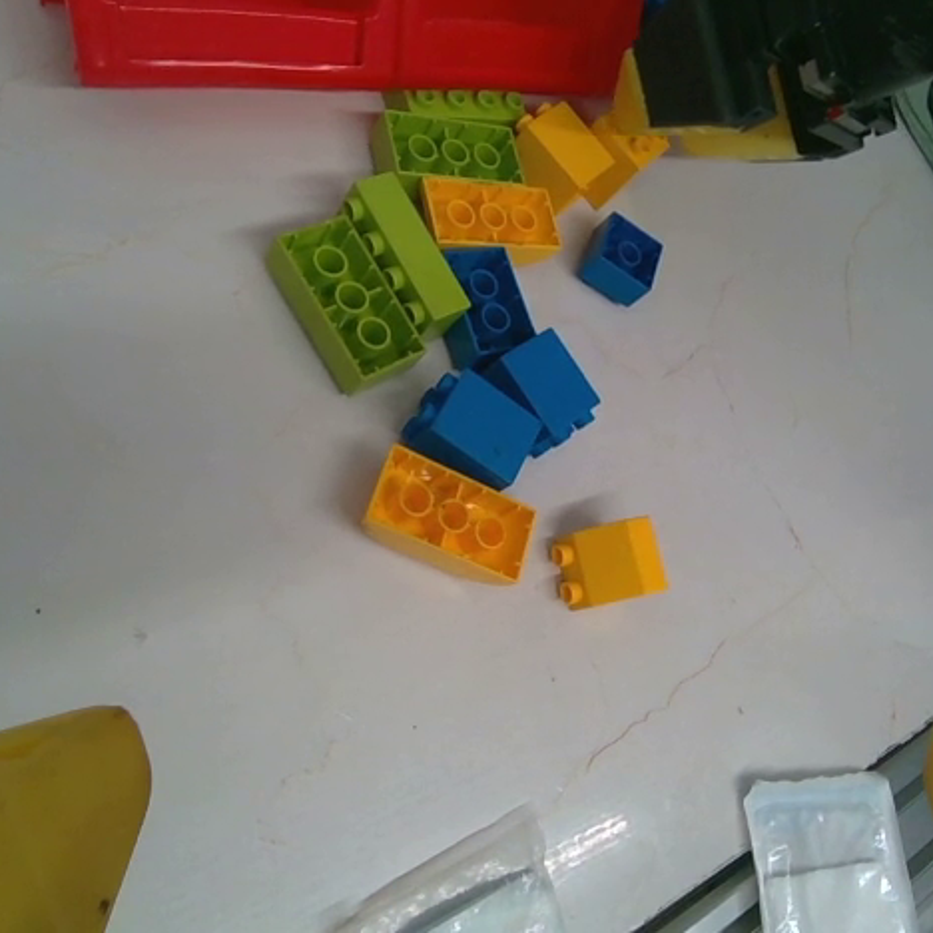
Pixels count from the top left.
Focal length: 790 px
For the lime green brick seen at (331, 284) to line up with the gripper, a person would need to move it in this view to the right.
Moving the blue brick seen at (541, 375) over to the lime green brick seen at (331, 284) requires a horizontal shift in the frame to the left.
